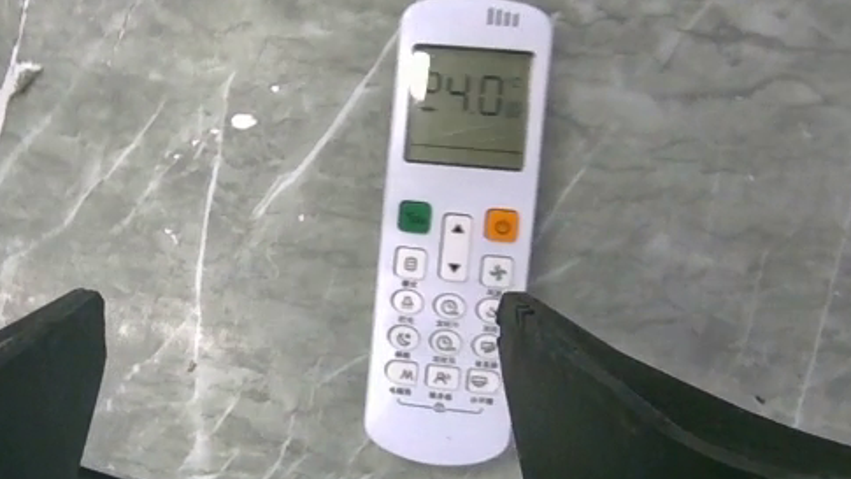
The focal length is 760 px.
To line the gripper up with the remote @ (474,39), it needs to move 2.0 inches right.
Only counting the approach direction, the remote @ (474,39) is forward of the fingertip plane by 4.2 inches.
